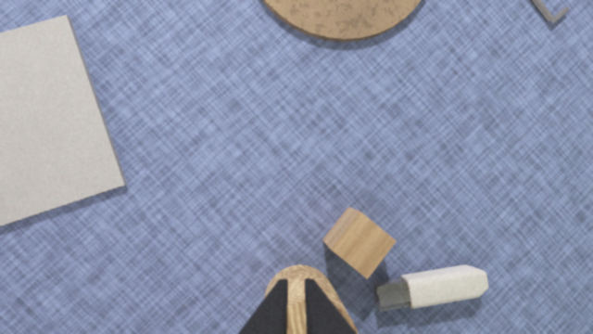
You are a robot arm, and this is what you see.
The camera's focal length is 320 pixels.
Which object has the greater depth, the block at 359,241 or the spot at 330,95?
The spot at 330,95
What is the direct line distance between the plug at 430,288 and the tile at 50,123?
19.0 centimetres
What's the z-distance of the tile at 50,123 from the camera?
14.5 centimetres
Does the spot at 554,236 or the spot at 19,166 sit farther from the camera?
The spot at 554,236
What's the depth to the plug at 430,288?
15.0 centimetres
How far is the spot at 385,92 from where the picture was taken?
16.3 centimetres
